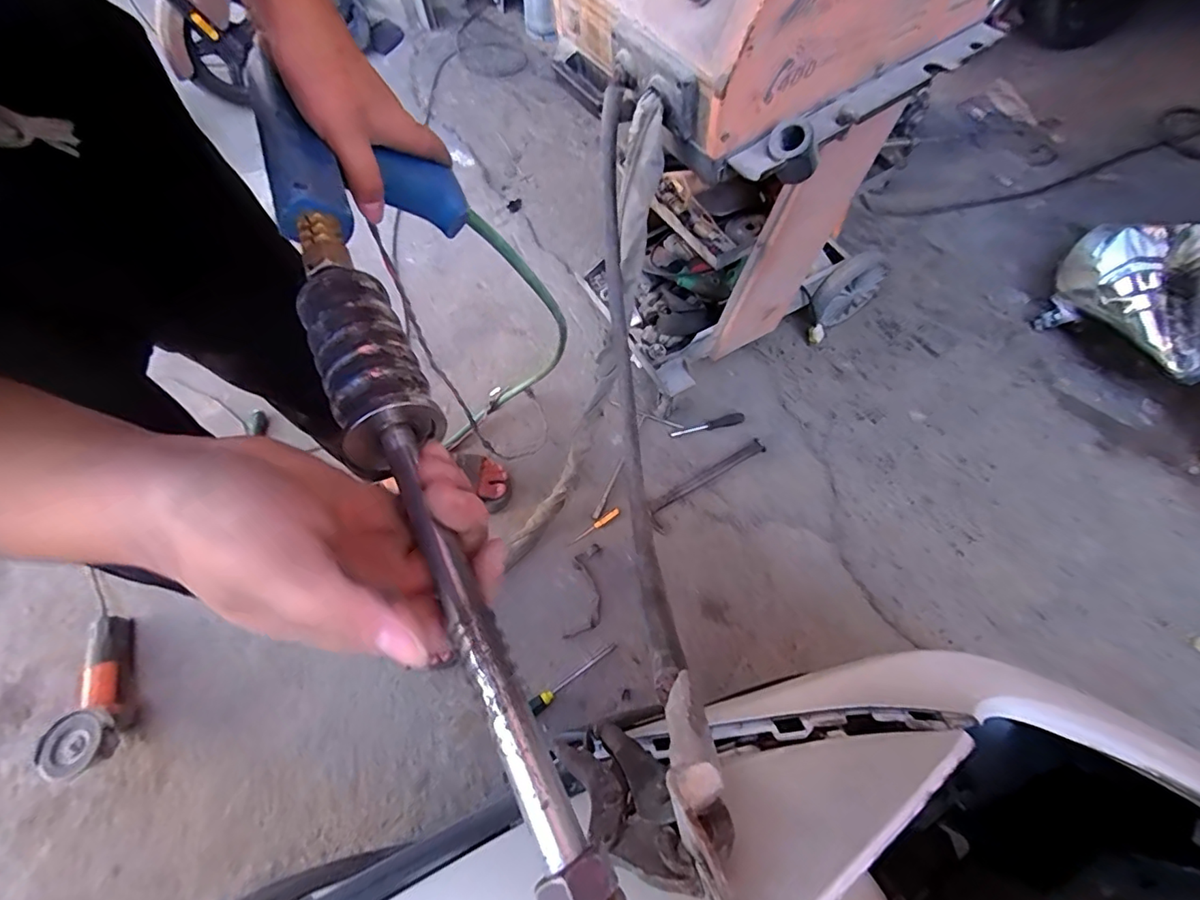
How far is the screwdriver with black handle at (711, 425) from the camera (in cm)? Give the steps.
Endpoints: (669, 435), (744, 416)
True span ≈ 17.2 cm
Span in the image = √((744 − 669)² + (435 − 416)²) = 77 px
Focal length ≈ 540 px
Distance from the camera = focal length × true span ÷ span in the image = 540 × 17.2 ÷ 77 = 120.6 cm
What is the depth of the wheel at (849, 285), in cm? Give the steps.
Endpoints: (815, 321), (884, 256)
True span ≈ 21.3 cm
Span in the image = √((884 − 815)² + (321 − 256)²) = 95 px
Distance from the camera = focal length × true span ÷ span in the image = 540 × 21.3 ÷ 95 = 121.1 cm
